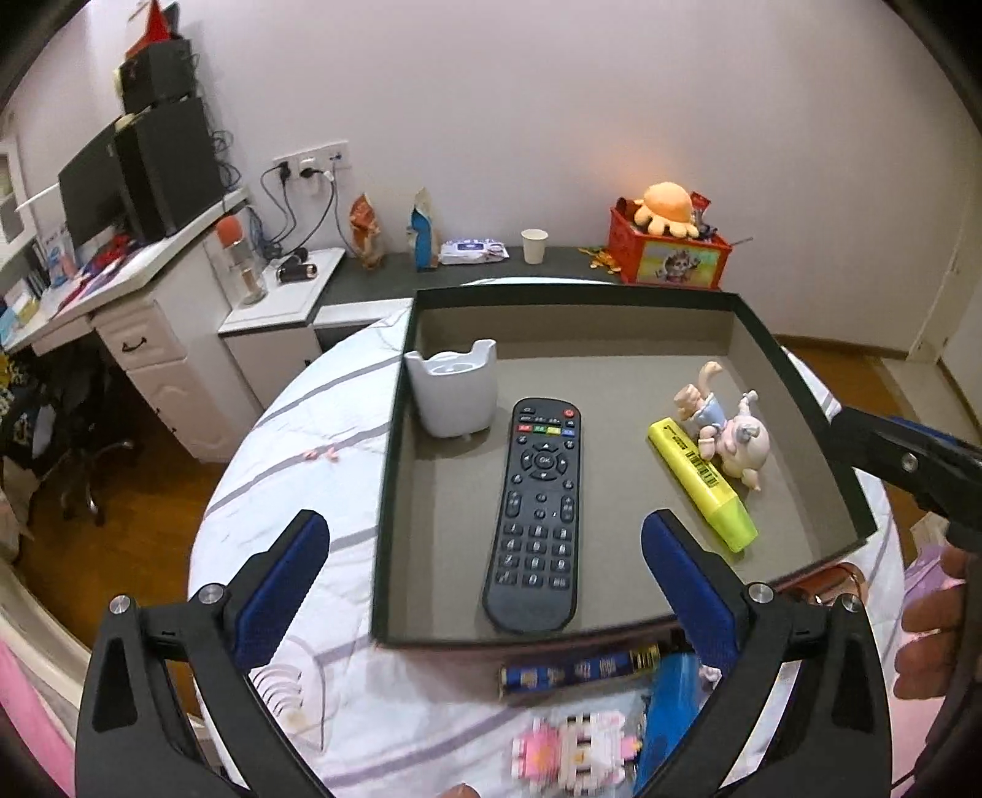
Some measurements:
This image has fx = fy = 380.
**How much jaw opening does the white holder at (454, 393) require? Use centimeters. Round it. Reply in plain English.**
The white holder at (454, 393) has a width of 5cm.

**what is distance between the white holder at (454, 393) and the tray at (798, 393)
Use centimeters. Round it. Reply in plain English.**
The straight-line distance between the white holder at (454, 393) and the tray at (798, 393) is 25cm.

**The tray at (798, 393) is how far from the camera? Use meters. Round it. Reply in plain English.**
From the lens, the tray at (798, 393) is about 0.20m away.

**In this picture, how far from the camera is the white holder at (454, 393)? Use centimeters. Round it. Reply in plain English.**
The range from the camera to the white holder at (454, 393) is 22cm.

